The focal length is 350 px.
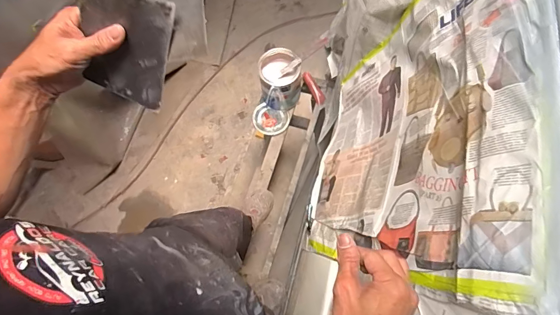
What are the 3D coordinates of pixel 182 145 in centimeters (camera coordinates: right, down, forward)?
(-60.8, -7.4, 221.0)

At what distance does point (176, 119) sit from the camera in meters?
2.25

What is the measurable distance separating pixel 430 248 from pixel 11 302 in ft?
1.55

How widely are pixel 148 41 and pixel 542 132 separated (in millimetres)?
461

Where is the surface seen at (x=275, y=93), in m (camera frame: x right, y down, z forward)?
(-0.020, -0.263, 1.442)

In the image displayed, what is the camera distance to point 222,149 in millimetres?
2195

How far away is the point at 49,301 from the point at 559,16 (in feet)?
2.05

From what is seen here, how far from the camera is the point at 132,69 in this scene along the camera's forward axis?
1.374 ft

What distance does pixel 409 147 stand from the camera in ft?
2.19

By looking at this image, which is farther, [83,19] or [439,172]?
[439,172]

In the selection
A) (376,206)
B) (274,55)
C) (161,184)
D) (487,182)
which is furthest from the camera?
(161,184)

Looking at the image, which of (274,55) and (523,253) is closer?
(523,253)

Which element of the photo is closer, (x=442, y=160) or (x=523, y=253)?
(x=523, y=253)

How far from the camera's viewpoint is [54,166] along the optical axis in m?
2.04

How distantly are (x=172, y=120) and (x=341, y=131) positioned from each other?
1.53 m

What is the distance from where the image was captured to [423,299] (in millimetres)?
485

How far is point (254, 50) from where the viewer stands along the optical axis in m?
2.34

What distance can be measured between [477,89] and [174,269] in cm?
47.5

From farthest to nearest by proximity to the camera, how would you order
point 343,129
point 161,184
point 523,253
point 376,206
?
point 161,184 > point 343,129 > point 376,206 > point 523,253

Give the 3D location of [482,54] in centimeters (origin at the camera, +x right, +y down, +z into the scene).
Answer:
(30.5, -15.5, 53.2)

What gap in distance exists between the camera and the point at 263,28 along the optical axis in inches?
94.83

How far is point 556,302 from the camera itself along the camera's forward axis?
1.100 ft

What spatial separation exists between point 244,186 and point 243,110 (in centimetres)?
49.4
